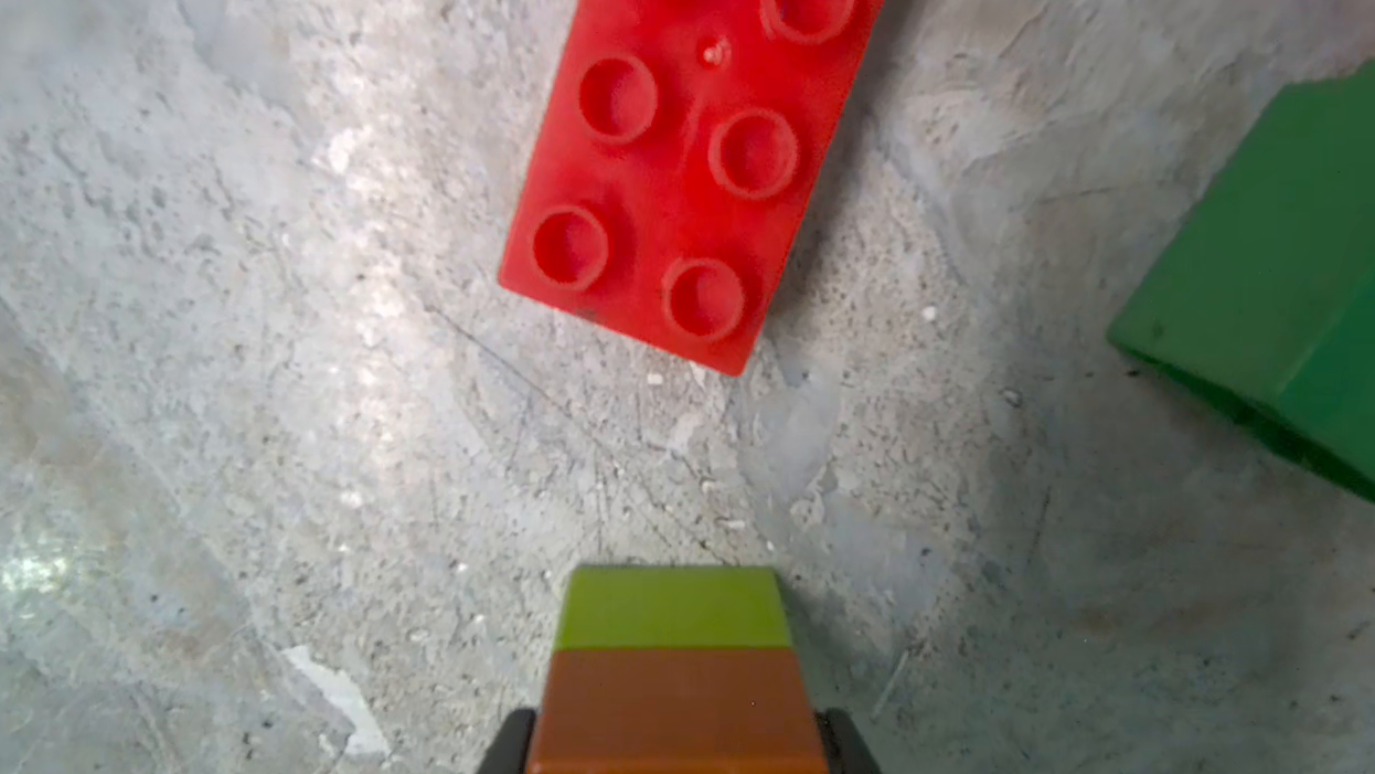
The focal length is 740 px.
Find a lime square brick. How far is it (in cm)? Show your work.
Pixel: (631, 604)
Opposite edges: (562, 608), (782, 606)
Span in pixels = √((782 − 562)² + (608 − 606)²) = 220 px
Actual span ≈ 3.1 cm
Distance from the camera = focal length × actual span ÷ span in pixels = 740 × 3.1 ÷ 220 = 10.4 cm
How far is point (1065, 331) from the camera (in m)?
0.11
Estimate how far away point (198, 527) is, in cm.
11.7
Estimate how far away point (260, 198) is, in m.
0.11
